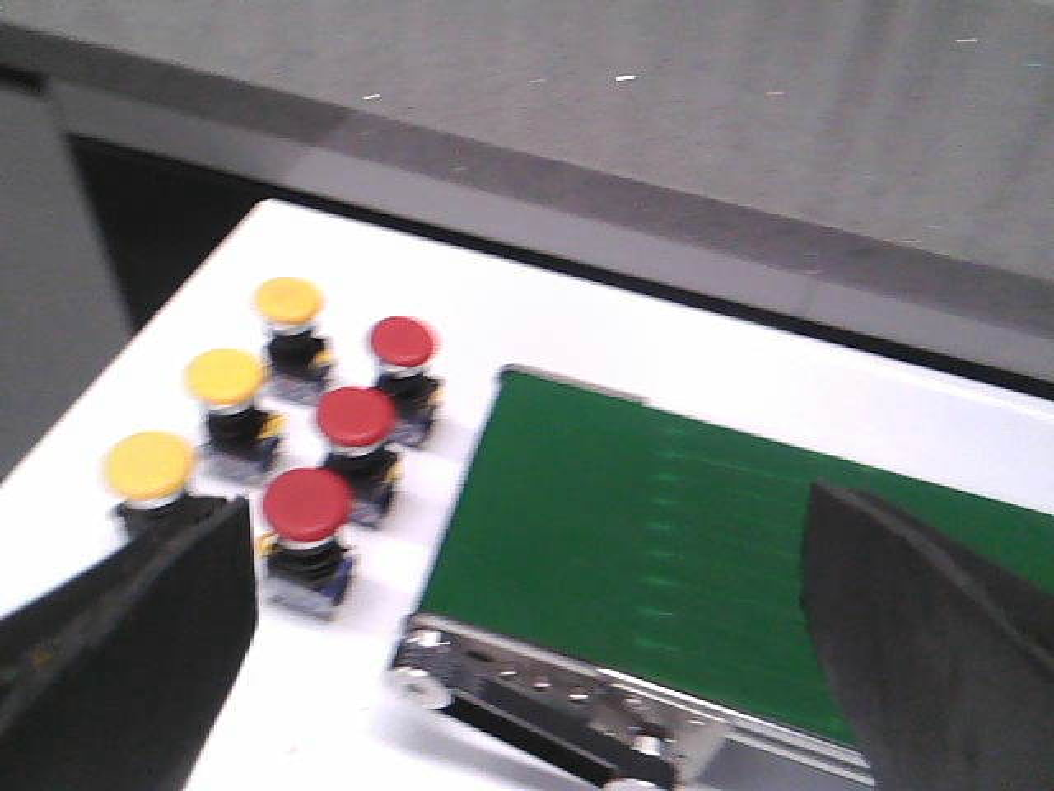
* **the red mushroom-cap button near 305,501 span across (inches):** 1.4
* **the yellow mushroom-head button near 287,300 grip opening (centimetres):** 3.5
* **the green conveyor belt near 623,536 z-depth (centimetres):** 36.5
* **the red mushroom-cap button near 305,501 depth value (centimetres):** 34.9
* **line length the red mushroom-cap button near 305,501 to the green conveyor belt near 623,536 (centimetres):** 14.1
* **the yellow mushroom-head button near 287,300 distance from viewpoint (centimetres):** 44.2
